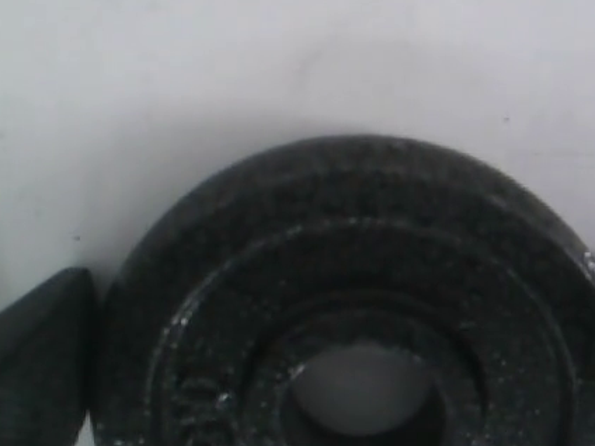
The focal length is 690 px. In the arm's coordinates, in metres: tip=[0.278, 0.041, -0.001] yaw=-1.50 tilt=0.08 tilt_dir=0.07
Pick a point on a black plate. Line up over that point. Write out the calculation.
Black plate: pixel (359, 248)
Spot straight below the gripper: (366, 313)
Error right in the picture: about -0.002 m
Error up in the picture: about 0.018 m
Picture right, in the arm's axes = (cos(yaw), sin(yaw)) = (cos(-1.50), sin(-1.50)) = (0.071, -0.997)
Picture up, in the arm's axes = (-sin(yaw), cos(yaw)) = (0.997, 0.071)
Move = error right * picture right + error up * picture up = -0.002 * (0.071, -0.997) + 0.018 * (0.997, 0.071) = (0.018, 0.003) m
Goal = tip + move = (0.278, 0.041) + (0.018, 0.003) = (0.296, 0.044) m
Length of the move = sqrt(0.018^2 + 0.003^2) = 0.018 m
Lined up to begin with (within 0.02 m)? 0.018 < 0.02, so yes
